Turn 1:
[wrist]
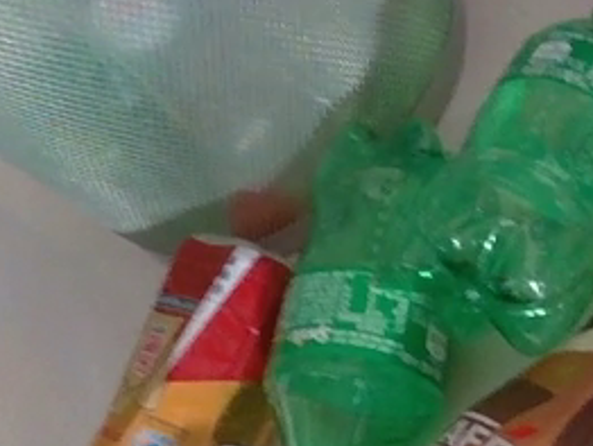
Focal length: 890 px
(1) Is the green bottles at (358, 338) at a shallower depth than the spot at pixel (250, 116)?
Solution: yes
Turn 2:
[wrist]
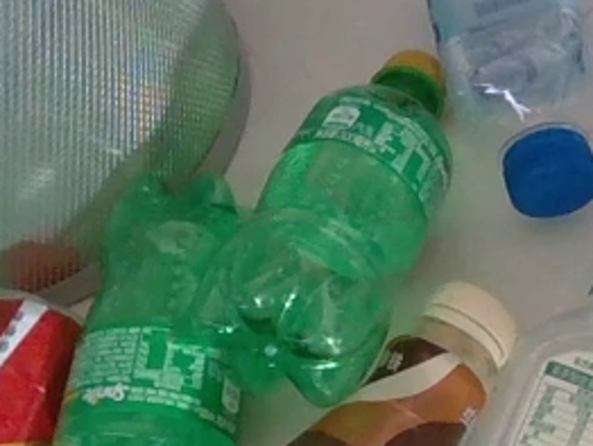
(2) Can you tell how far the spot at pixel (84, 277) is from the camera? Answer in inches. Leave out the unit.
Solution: 15.0
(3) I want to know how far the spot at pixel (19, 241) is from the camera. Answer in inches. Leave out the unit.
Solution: 13.8
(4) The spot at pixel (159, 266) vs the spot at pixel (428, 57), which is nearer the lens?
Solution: spot at pixel (159, 266)
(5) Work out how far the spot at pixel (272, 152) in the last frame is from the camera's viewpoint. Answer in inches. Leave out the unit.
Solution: 15.8
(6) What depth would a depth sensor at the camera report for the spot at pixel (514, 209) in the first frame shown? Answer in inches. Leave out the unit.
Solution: 10.0
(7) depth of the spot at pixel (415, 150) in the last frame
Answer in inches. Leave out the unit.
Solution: 12.2
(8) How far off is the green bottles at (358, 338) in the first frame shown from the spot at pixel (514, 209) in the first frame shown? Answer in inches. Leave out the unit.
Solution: 2.6
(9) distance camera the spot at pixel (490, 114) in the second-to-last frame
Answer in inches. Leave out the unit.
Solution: 11.4
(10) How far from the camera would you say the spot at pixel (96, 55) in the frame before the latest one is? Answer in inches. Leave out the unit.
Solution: 11.8
